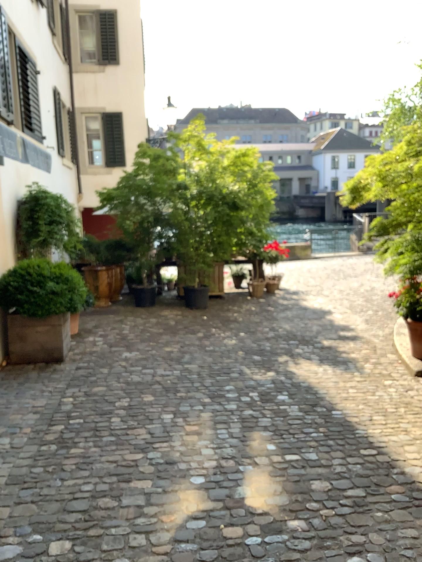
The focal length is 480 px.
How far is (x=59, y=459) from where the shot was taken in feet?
9.90

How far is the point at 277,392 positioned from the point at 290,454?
116 centimetres

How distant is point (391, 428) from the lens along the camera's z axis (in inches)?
137

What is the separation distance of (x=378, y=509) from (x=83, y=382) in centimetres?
292

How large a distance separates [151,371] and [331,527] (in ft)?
9.27

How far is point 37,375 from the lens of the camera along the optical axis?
15.4 feet

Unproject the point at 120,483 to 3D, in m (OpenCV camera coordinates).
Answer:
(-0.52, 1.17, 2.73)

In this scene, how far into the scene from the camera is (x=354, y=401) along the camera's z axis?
4.01 m

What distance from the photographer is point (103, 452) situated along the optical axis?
3.10 metres

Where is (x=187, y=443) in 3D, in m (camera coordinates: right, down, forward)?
(-0.17, 1.12, 3.24)

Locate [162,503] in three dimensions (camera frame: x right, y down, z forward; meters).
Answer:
(-0.26, 1.19, 2.54)

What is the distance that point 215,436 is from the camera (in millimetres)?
3340

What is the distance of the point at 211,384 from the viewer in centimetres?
447

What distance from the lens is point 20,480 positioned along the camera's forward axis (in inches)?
109

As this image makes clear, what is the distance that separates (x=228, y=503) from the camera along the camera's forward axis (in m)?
2.53
